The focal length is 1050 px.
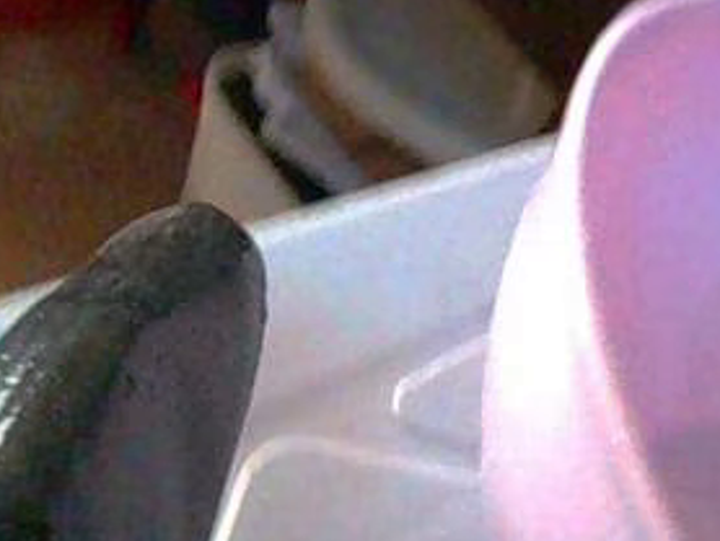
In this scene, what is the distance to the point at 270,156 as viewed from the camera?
30.51 inches

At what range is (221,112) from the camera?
0.802 m

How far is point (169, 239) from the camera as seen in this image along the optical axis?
0.299 ft

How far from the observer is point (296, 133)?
30.27 inches

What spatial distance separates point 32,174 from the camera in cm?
101.9

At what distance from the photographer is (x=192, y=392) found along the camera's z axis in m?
0.084

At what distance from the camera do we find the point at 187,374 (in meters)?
0.082
